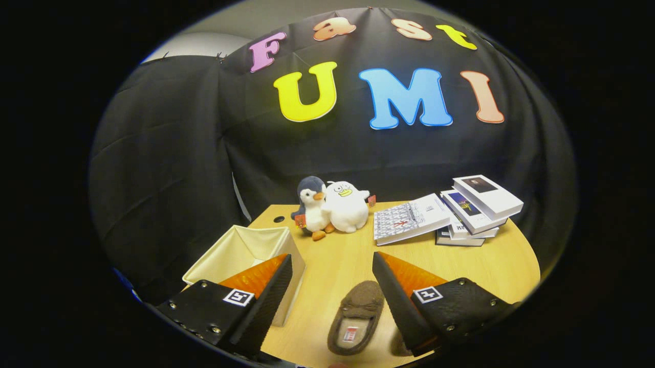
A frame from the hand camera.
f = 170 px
Report the depth value at the penguin @ (312,207). [inches] Answer in JSON.

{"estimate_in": 22}

Farther one, the spot at pixel (364,133) or the patterned book @ (409,220)? Answer in JSON.

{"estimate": "spot at pixel (364,133)"}

How far from the camera would you say the cream fabric storage box @ (244,250) is? [inches] Answer in JSON.

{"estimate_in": 16}

Judging from the image, how far is the patterned book @ (409,220) from the white duck @ (347,205)? [inches] Answer in JSON.

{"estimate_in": 8}

Report the depth value at the spot at pixel (196,189). [inches] Answer in JSON.

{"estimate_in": 28}

